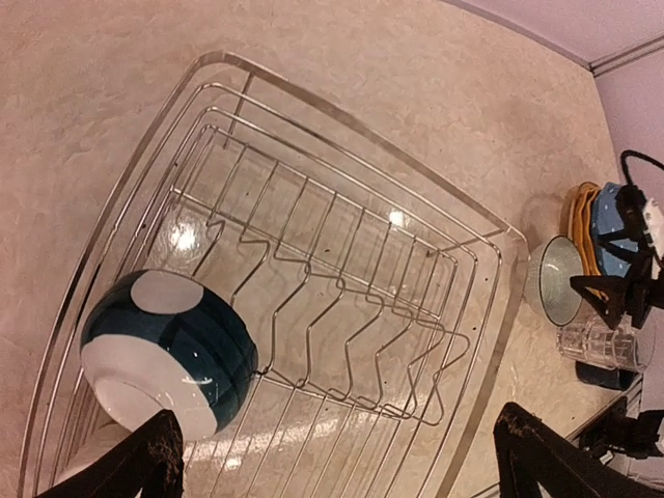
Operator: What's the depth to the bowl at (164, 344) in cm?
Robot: About 16 centimetres.
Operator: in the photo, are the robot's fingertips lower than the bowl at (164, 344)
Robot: Yes.
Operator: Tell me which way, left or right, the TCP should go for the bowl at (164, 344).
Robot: Left.
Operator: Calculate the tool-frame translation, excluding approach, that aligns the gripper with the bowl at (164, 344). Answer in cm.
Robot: 8 centimetres left, then 3 centimetres down.
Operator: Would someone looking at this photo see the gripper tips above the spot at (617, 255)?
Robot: No.
